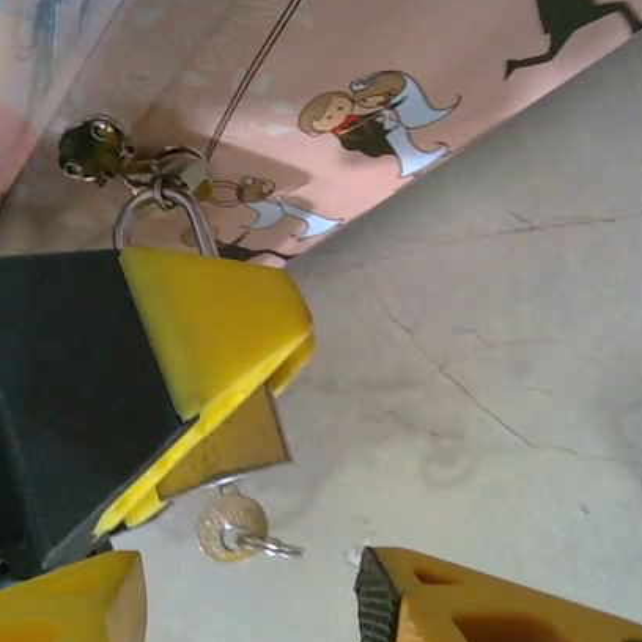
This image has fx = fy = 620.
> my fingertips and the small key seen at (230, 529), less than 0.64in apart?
no
